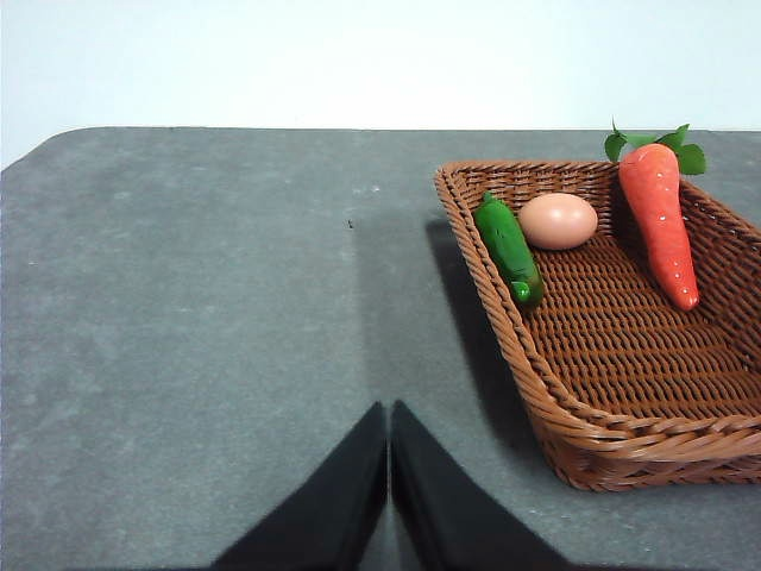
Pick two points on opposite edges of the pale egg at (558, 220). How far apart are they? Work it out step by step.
Actual size ~ 4.7 cm
Endpoints: (558, 193), (558, 250)
Size in pixels = 250 - 193 = 57 px
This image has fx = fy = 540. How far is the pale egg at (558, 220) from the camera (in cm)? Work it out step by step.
Distance = focal length * actual size / size in pixels = 540 * 4.7 / 57 = 44.5 cm
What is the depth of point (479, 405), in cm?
30.8
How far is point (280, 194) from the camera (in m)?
0.554
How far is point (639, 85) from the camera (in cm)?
75.0
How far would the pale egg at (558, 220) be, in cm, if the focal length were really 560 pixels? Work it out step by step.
Distance = focal length * actual size / size in pixels = 560 * 4.7 / 57 = 46.2 cm
